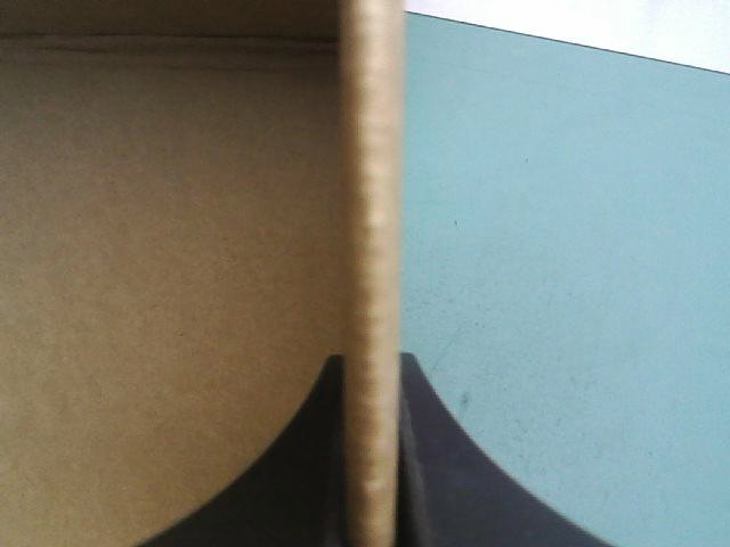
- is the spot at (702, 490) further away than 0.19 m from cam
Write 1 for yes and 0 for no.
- 1
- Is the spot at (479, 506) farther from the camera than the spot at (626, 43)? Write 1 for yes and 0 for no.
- 0
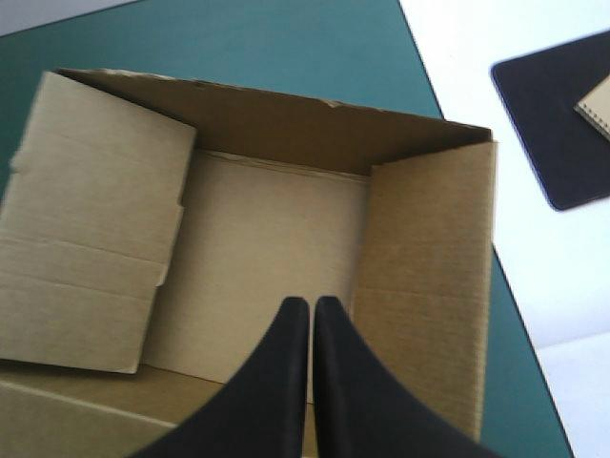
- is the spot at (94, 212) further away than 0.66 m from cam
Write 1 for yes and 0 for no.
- 0
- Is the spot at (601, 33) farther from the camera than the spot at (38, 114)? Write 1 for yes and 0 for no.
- 1
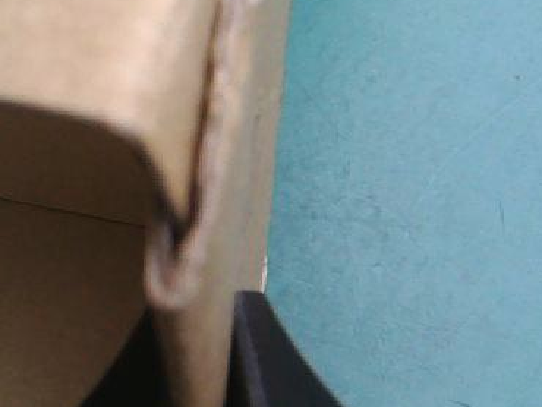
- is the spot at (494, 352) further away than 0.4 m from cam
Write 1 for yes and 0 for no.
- 0
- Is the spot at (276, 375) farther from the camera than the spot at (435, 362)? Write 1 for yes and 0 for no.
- 0
